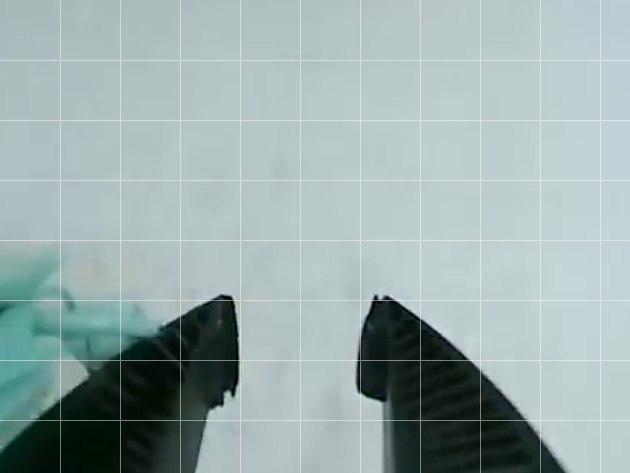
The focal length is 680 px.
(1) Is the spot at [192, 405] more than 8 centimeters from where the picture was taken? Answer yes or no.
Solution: yes
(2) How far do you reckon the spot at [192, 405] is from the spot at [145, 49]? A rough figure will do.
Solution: Straight line: 26 centimeters.
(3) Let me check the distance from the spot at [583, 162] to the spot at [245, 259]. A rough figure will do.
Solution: Looks like 19 centimeters.
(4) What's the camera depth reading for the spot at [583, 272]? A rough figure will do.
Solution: I'd say 33 centimeters.
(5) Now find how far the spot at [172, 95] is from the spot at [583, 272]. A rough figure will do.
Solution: Around 21 centimeters.
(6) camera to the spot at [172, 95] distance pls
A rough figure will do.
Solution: Around 33 centimeters.
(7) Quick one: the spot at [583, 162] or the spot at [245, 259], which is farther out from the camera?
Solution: the spot at [583, 162]
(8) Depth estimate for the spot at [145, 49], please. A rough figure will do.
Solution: The camera is 34 centimeters from the spot at [145, 49].
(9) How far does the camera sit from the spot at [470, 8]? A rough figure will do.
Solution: Around 40 centimeters.
